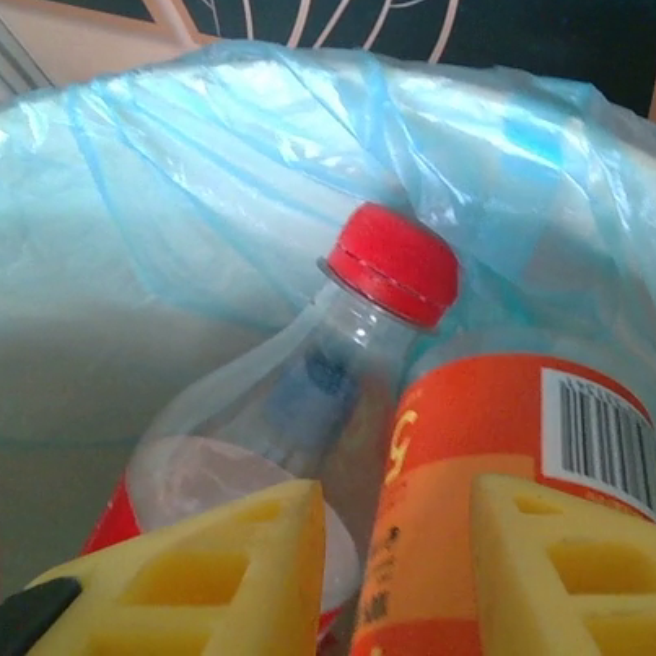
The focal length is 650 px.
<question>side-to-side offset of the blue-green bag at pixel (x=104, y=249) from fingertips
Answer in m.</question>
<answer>left 0.080 meters</answer>
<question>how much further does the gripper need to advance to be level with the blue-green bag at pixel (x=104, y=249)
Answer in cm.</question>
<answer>9.6 centimeters</answer>
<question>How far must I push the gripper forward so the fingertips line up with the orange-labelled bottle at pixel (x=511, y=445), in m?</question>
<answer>0.026 meters</answer>
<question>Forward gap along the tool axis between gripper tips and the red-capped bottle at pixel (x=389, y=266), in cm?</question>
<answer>6.6 centimeters</answer>
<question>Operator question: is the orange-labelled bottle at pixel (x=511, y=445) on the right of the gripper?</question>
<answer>yes</answer>
